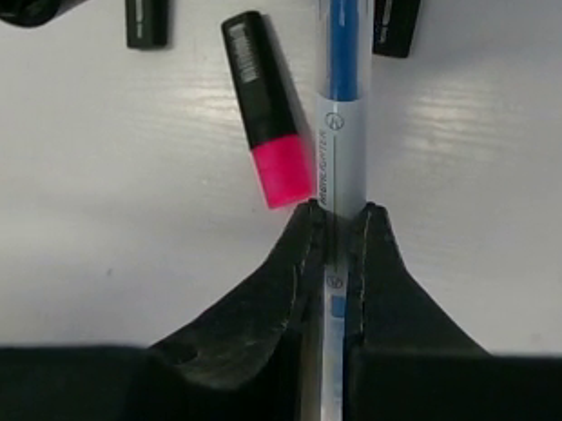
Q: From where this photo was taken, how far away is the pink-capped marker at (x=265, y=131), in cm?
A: about 36.9 cm
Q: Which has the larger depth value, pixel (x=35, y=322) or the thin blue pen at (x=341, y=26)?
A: pixel (x=35, y=322)
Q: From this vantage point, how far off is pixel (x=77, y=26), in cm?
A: about 43.6 cm
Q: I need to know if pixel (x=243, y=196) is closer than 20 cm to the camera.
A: no
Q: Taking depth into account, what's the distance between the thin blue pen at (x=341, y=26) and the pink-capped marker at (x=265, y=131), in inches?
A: about 9.9 in
